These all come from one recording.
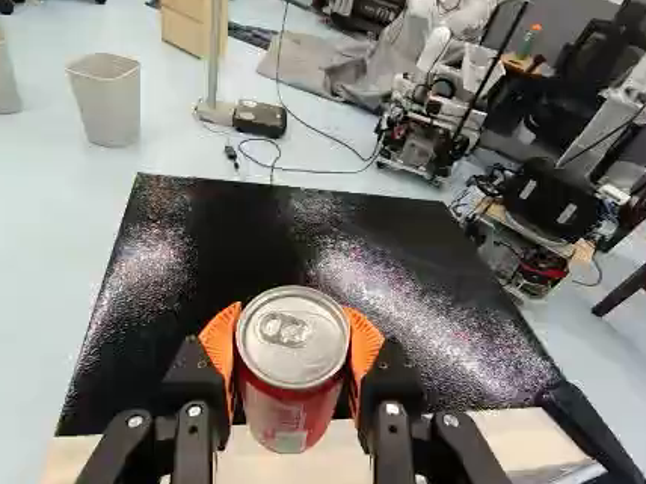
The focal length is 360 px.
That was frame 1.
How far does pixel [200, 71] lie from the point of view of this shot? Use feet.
9.8 feet
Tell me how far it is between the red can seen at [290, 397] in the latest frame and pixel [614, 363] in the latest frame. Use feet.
6.7 feet
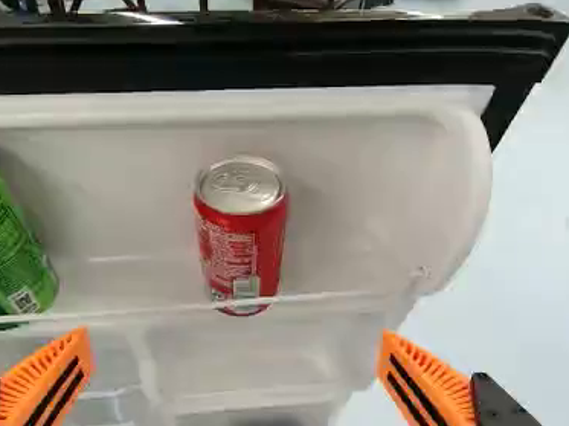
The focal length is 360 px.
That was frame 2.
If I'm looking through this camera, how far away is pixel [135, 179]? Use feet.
0.8 feet
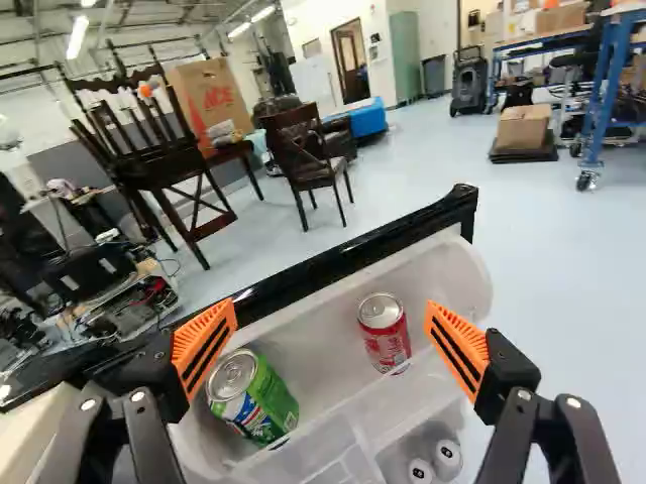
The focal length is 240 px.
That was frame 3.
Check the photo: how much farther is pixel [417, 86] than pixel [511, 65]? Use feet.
8.8 feet
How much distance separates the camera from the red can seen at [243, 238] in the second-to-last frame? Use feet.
0.7 feet
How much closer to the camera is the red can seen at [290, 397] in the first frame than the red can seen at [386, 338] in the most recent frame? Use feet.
0.4 feet
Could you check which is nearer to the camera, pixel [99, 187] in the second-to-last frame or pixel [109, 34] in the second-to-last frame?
pixel [109, 34] in the second-to-last frame
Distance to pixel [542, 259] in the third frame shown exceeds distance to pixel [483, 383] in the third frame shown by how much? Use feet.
3.6 feet
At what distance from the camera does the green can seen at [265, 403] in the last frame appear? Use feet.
0.8 feet
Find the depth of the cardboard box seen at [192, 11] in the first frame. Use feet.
9.6 feet
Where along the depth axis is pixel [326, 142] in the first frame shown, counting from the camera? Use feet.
8.3 feet
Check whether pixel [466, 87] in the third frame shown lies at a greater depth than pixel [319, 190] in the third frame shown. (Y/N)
Y
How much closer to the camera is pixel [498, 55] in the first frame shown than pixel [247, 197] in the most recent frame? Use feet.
4.3 feet
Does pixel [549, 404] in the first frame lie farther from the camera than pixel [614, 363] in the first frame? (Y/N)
N
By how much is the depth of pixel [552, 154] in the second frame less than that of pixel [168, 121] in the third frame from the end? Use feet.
1.5 feet
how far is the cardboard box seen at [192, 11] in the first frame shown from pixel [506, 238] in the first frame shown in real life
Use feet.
9.6 feet
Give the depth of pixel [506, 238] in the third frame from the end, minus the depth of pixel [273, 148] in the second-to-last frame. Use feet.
4.7 feet
